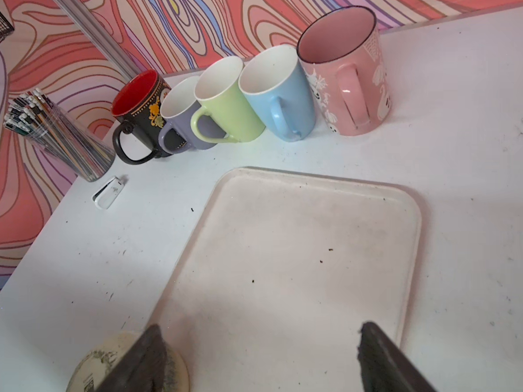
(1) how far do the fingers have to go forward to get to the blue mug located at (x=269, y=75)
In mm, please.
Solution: Roughly 362 millimetres.
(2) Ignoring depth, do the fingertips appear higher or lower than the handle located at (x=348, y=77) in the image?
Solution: The fingertips are lower in the image.
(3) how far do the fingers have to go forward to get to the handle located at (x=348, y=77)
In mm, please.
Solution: Roughly 234 millimetres.
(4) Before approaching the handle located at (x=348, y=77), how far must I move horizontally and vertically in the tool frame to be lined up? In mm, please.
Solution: In gripper coordinates, pointing the fingers straight at the handle located at (x=348, y=77) calls for a shift of 94 millimetres right and 33 millimetres up.
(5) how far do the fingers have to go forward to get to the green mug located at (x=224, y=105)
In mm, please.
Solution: Roughly 339 millimetres.
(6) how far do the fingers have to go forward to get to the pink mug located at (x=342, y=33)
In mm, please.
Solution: Roughly 317 millimetres.
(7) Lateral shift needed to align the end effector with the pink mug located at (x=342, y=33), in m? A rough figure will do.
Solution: Roughly 0.11 metres right for the pink mug located at (x=342, y=33).
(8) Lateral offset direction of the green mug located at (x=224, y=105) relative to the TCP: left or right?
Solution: That's left.
